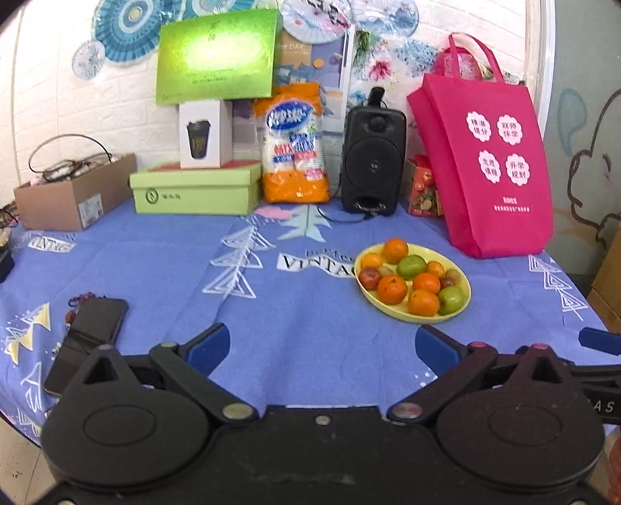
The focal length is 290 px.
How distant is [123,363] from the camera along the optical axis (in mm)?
70

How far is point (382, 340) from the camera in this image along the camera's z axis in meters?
0.346

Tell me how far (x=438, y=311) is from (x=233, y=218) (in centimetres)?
43.5

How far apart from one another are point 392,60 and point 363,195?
1.170 ft

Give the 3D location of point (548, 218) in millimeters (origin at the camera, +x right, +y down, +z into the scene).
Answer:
(572, -98, 558)

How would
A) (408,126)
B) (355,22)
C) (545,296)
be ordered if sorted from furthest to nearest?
(408,126) → (355,22) → (545,296)

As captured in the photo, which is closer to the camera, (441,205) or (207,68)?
(207,68)

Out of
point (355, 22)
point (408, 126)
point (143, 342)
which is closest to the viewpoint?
point (143, 342)

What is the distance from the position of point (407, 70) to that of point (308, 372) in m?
0.693

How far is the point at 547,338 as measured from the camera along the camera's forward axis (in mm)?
329

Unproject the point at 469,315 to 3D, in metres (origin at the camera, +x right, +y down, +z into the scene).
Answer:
(0.225, 0.088, 0.392)

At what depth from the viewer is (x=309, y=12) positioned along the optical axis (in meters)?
0.511

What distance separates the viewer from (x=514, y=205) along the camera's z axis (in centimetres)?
55.2

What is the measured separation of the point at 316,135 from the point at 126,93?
567mm

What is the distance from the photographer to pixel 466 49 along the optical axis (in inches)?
21.61

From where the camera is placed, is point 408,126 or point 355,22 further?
point 408,126

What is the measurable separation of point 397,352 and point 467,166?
16.53 inches

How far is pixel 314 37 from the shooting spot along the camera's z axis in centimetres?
55.0

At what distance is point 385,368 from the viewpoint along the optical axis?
0.307m

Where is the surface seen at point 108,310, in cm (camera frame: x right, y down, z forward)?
(-29.1, 7.3, 31.8)

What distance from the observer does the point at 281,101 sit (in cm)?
57.8

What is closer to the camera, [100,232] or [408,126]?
[100,232]

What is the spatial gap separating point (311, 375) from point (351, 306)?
13.1 centimetres
